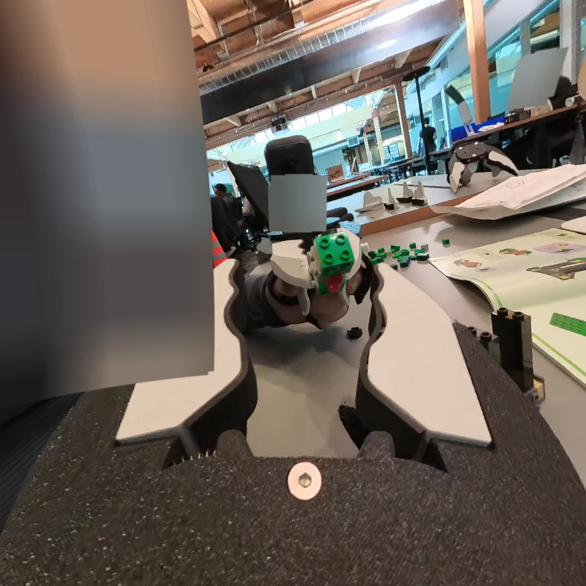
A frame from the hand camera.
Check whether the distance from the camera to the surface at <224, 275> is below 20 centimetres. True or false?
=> true
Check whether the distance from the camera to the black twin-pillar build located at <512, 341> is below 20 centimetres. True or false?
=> true
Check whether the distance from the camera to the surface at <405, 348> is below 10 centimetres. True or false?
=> true
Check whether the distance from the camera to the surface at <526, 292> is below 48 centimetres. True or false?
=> true
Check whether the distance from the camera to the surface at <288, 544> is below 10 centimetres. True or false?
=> true
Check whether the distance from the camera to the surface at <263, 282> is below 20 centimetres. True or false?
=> false
